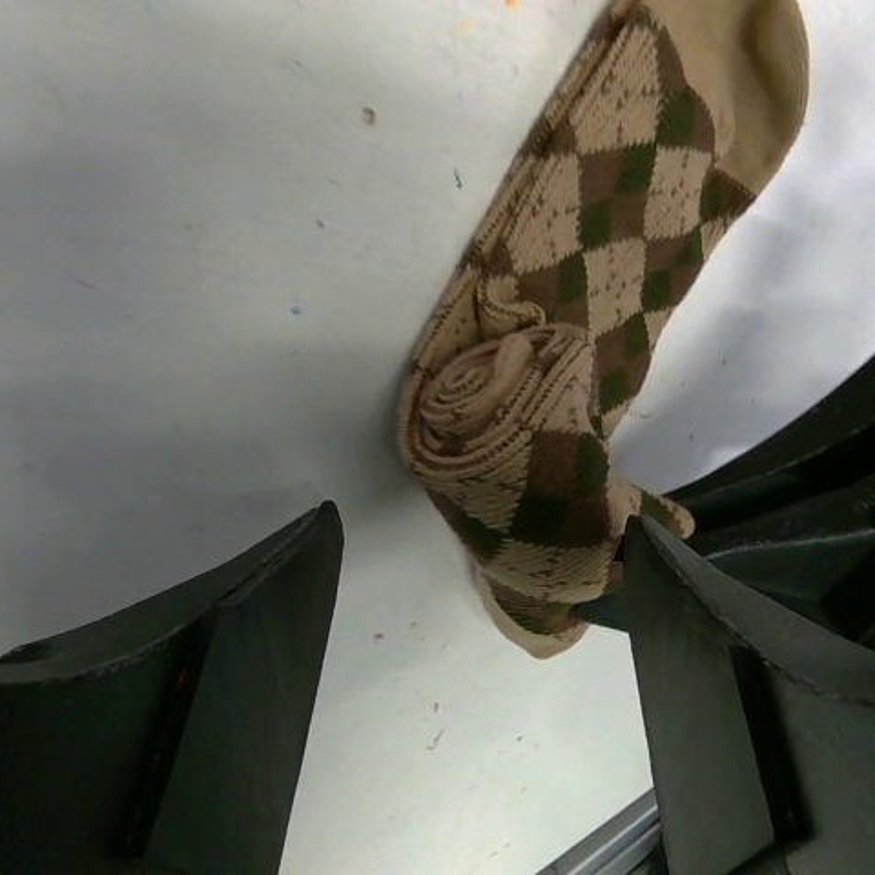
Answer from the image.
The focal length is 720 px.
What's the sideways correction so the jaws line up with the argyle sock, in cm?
4.7 cm right.
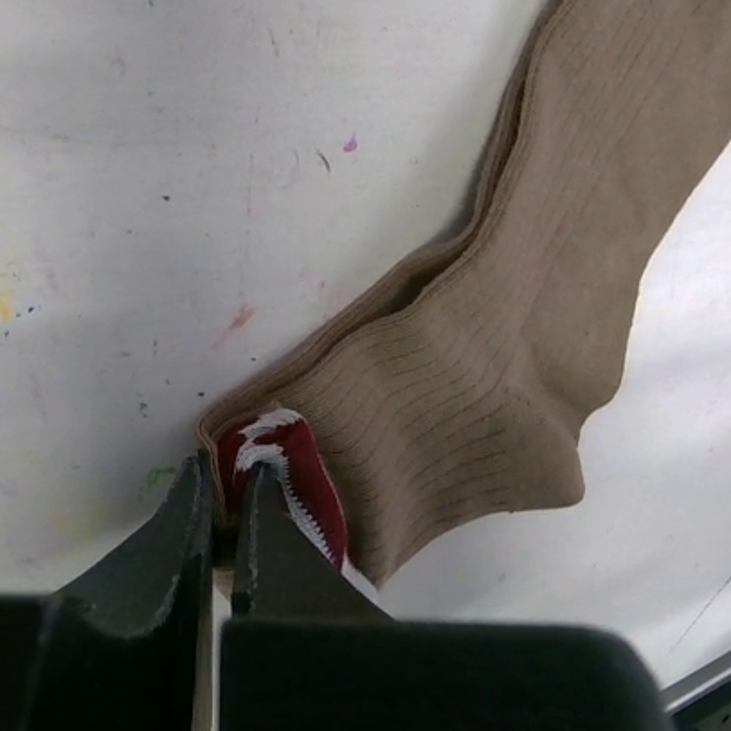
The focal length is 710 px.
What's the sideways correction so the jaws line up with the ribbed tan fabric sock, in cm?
5.3 cm right.
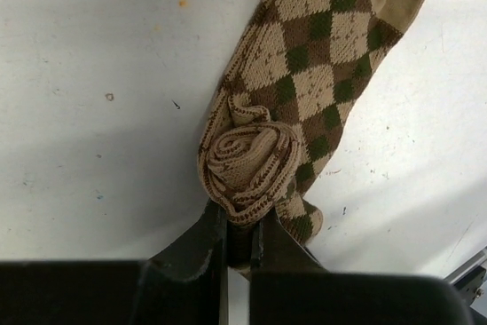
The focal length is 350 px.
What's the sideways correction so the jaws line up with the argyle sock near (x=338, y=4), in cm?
4.0 cm right.
